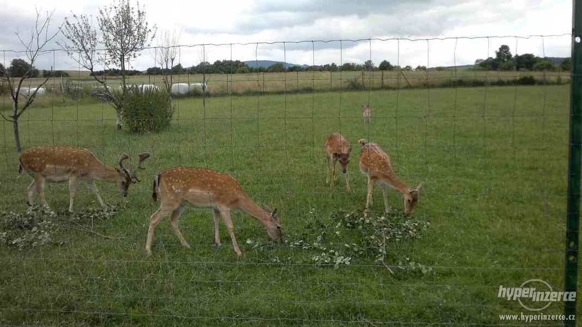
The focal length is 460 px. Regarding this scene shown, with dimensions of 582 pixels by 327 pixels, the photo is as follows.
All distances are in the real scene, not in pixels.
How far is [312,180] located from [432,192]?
8.18 ft

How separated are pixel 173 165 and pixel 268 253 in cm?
512

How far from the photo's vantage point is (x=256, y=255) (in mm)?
6031

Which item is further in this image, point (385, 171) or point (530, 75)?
point (385, 171)

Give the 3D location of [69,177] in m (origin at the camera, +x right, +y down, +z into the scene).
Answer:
(-4.08, 0.27, 8.45)

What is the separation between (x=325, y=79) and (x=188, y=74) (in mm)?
2129

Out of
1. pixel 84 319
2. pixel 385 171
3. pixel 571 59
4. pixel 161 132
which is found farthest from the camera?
pixel 161 132

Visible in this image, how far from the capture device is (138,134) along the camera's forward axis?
52.0ft

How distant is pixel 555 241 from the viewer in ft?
17.5

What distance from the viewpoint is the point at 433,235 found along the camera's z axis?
6391 mm

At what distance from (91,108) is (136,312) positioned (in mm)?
22710

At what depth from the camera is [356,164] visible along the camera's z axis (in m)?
11.4

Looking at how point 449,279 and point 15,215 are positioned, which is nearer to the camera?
point 449,279

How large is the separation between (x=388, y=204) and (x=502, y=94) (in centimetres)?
326

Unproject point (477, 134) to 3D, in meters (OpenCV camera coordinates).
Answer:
(5.62, -0.88, 13.77)

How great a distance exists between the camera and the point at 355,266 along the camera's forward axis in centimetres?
552

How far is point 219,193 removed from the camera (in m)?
6.40

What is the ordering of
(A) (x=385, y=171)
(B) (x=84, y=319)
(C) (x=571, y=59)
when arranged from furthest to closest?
(A) (x=385, y=171)
(B) (x=84, y=319)
(C) (x=571, y=59)

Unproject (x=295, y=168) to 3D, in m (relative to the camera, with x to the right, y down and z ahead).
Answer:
(0.10, 0.11, 10.05)

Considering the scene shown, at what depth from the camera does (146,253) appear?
6031mm

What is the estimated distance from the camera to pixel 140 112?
1734 centimetres

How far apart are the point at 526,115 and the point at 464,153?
679 centimetres

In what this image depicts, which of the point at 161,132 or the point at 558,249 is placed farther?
the point at 161,132
